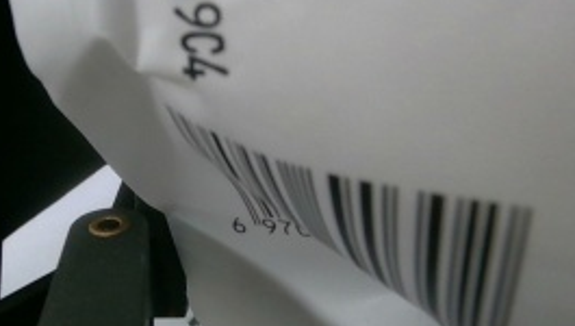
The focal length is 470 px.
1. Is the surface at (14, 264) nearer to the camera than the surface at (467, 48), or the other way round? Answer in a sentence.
The surface at (467, 48) and the surface at (14, 264) differ in depth, and the closer of them is the surface at (467, 48).
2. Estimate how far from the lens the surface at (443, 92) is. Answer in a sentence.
Looking through the camera, the surface at (443, 92) is about 0.046m away.
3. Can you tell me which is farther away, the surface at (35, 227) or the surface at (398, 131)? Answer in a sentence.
Of the surface at (35, 227) and the surface at (398, 131), the camera is farther from the surface at (35, 227).
